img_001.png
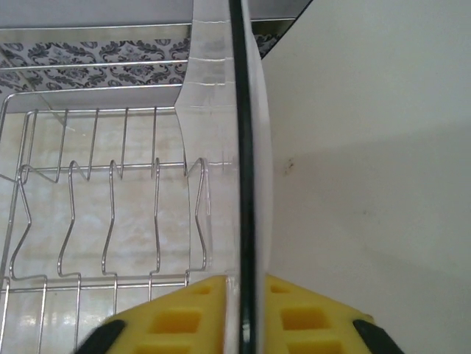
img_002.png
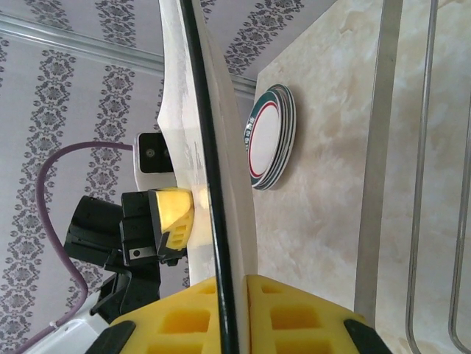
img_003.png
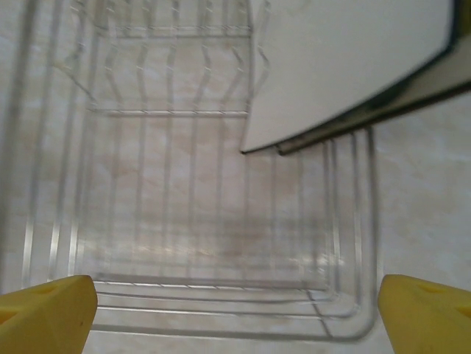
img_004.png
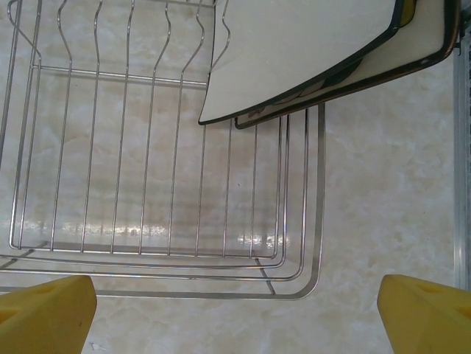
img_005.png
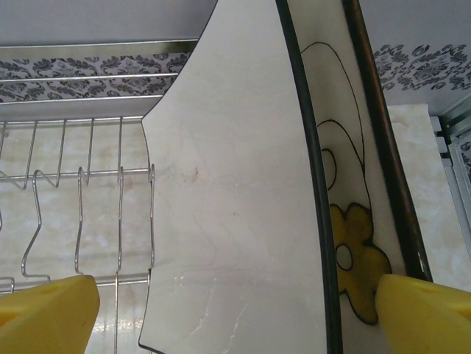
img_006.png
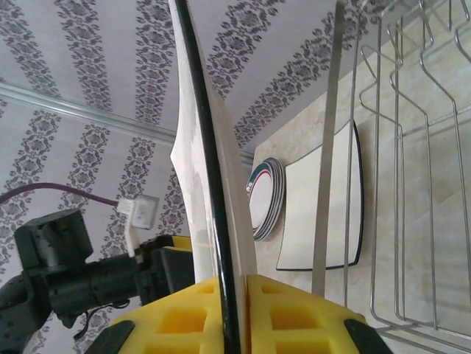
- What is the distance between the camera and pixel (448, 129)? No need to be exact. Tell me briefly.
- Roughly 30 cm from the viewpoint.
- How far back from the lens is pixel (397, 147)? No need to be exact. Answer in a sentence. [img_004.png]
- The camera is 38 cm from pixel (397, 147).
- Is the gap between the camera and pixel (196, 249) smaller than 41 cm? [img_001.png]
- Yes
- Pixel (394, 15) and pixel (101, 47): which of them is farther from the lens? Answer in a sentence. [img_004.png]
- Pixel (101, 47) is deeper.
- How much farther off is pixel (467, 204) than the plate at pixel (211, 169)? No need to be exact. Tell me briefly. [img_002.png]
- 15 cm behind.
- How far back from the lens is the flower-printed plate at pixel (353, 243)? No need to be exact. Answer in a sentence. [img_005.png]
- It's roughly 12 cm from the lens.
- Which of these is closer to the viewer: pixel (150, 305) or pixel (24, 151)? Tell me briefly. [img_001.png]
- Pixel (150, 305), I think.
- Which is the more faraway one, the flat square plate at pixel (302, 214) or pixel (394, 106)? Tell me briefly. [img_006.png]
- The flat square plate at pixel (302, 214).
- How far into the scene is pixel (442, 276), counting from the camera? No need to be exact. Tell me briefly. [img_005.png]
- Estimated at 31 cm.
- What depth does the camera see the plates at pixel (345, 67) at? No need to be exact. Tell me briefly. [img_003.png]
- 20 cm.
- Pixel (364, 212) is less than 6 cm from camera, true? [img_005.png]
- No
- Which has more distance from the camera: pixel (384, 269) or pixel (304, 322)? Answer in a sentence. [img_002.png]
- Pixel (384, 269) lies farther out.
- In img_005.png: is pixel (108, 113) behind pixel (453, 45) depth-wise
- Yes
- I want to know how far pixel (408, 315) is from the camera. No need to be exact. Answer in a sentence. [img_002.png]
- The camera is 25 cm from pixel (408, 315).
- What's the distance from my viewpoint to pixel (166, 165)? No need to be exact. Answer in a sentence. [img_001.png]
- It's roughly 30 cm from the lens.
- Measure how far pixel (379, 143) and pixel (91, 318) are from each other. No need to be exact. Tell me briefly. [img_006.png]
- About 78 cm, straight-line.
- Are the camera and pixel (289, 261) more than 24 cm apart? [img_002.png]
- Yes
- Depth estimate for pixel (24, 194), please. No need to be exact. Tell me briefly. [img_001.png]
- Estimated at 29 cm.
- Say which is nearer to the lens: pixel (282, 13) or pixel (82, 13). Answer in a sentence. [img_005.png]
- It's pixel (282, 13).
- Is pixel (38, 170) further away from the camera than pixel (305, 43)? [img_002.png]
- Yes
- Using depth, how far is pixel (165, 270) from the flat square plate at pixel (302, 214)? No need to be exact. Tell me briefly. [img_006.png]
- Best guess: 31 cm.
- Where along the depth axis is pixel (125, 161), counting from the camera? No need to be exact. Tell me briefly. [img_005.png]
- Looks like 32 cm.
